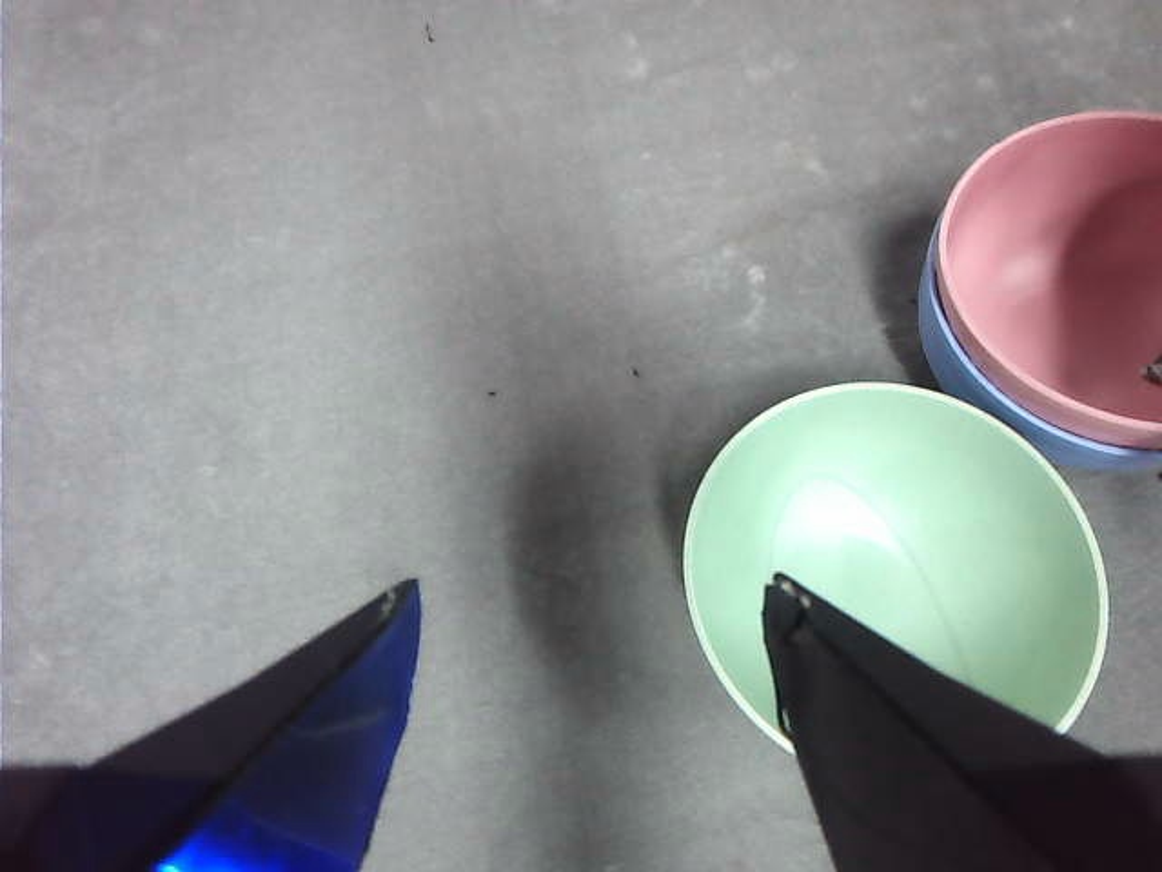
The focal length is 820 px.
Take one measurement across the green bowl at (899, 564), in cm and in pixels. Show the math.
True size ~ 14.6 cm
Edge pixels: (683, 579), (1098, 546)
Size in pixels = sqrt((1098 - 683)**2 + (579 - 546)**2) = 416 px
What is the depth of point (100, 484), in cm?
41.9
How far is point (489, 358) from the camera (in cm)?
43.2
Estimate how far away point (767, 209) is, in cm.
45.5
